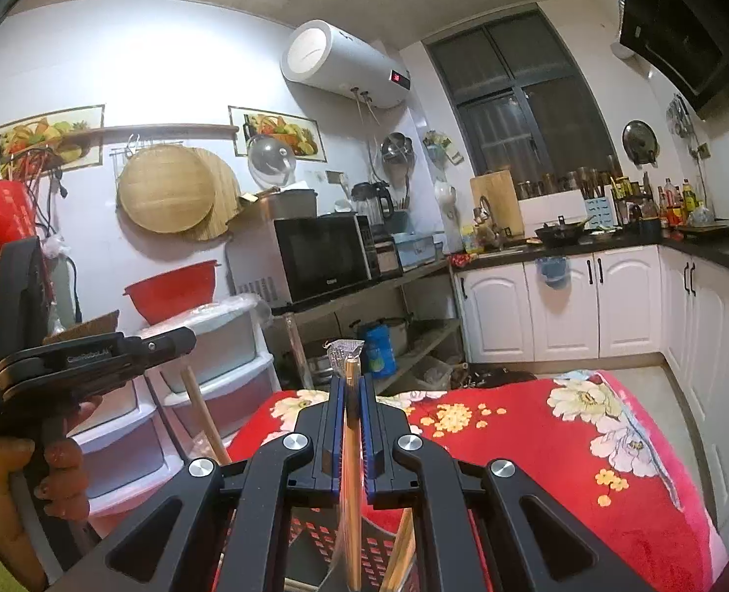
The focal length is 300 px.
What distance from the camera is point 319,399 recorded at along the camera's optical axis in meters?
0.66

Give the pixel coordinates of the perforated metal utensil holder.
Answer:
(330,540)

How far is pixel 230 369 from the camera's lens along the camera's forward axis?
723 millimetres

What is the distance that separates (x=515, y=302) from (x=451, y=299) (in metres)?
0.39

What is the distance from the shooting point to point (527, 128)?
5.859 feet

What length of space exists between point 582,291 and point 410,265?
3.090 feet

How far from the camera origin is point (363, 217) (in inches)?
46.11

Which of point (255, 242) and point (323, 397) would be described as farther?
point (255, 242)

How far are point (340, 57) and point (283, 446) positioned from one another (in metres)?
1.75

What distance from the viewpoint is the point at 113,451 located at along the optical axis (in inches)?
17.21

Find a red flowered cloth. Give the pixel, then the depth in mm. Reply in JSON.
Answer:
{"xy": [575, 453], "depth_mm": 295}

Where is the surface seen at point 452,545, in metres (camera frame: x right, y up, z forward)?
(0.018, -0.049, 0.043)

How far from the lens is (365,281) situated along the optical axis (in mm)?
1140

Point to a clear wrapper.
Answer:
(352,477)

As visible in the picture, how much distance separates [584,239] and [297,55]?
6.108 feet

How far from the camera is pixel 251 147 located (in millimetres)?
1184

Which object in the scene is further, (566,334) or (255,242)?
(566,334)

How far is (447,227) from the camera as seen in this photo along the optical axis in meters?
2.01

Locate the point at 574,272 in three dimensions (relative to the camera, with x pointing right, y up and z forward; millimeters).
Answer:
(1089, 132, 1286)

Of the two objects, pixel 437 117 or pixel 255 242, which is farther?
pixel 437 117
